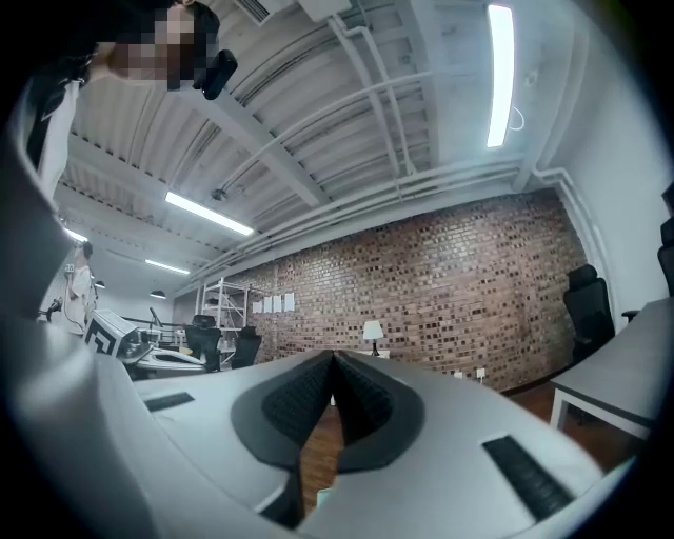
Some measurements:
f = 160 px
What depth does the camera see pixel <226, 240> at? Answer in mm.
~3160 millimetres
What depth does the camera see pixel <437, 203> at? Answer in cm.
~175.0 centimetres
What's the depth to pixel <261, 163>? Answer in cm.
~159.4 centimetres
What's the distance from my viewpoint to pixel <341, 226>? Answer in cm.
~234.9 centimetres
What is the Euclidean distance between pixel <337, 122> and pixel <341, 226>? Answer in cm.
~137.9 centimetres
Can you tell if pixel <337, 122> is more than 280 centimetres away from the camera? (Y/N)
N
